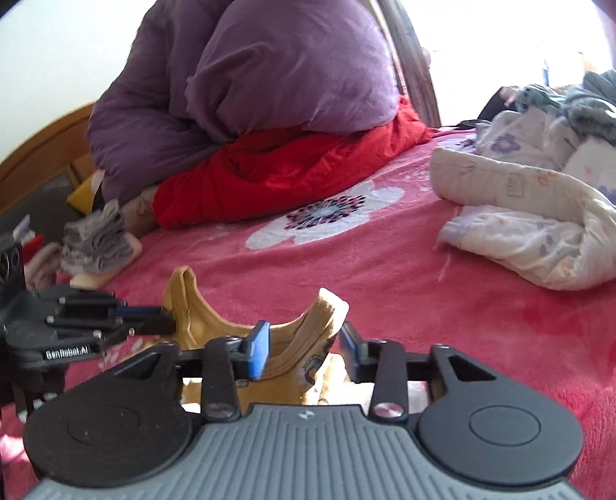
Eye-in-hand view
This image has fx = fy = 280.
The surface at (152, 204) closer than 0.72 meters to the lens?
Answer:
Yep.
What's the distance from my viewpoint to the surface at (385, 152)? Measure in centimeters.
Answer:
Around 52.7 centimeters.
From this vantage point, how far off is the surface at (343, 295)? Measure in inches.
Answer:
Roughly 9.4 inches.
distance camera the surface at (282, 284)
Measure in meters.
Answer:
Roughly 0.284 meters.
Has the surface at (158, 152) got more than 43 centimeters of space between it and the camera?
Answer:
Yep.
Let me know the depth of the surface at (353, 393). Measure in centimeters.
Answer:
It's about 14.7 centimeters away.
